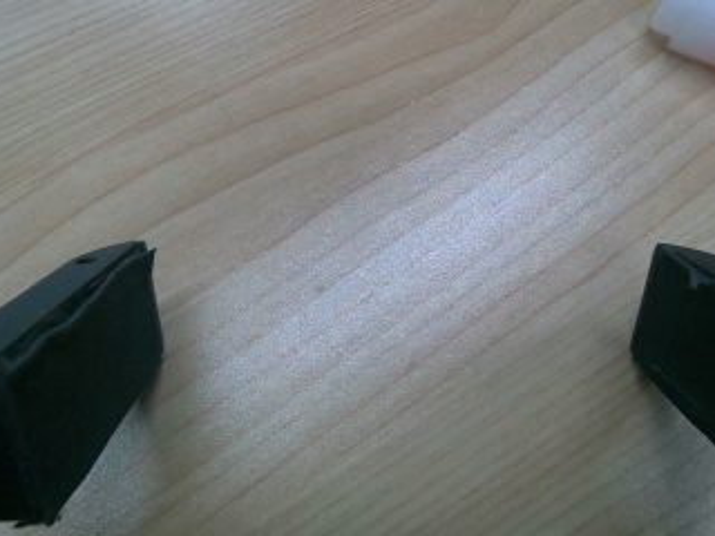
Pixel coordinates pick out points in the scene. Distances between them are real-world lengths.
[INFO] range the spot at x=349, y=179 to the spot at x=59, y=217: 2.6 inches
[INFO] camera-to-spot at x=59, y=217 distance: 4.3 inches
[INFO] the spot at x=626, y=215 depth value: 4.3 inches
[INFO] estimated 3D distance, the spot at x=445, y=345 to the spot at x=626, y=215: 2.1 inches
[INFO] depth of the spot at x=445, y=345: 3.8 inches
